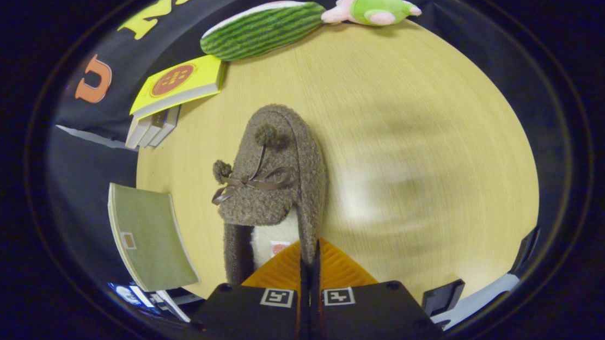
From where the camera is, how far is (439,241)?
0.419 ft

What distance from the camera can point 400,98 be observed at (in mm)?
185

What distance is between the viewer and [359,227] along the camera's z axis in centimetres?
17.0

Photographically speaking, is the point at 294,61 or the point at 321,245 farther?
the point at 294,61

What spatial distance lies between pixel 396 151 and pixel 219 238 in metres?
0.299

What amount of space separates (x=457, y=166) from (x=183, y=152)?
508 mm

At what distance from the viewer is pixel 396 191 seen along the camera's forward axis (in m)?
0.163

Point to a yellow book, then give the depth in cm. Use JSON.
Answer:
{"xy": [180, 83], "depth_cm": 29.7}

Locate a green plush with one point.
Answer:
(373,7)

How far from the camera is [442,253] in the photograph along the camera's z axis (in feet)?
0.396

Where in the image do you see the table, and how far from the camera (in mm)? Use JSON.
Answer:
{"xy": [390, 107], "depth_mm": 188}

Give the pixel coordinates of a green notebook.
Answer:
(147,238)

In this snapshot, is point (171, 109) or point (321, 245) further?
point (171, 109)

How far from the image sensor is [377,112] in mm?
193

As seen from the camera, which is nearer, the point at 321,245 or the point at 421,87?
the point at 321,245

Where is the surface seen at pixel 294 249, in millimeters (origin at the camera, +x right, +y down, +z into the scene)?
(-6, 70, 122)

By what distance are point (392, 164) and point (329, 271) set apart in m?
0.140

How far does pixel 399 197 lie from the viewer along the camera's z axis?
0.525ft

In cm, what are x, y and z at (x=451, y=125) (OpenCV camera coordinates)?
(18.1, -6.2, 14.8)

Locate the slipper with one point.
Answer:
(275, 189)

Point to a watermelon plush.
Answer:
[262, 29]

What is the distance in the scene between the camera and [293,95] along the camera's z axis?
25.3 centimetres

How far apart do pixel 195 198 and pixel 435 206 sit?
383 mm
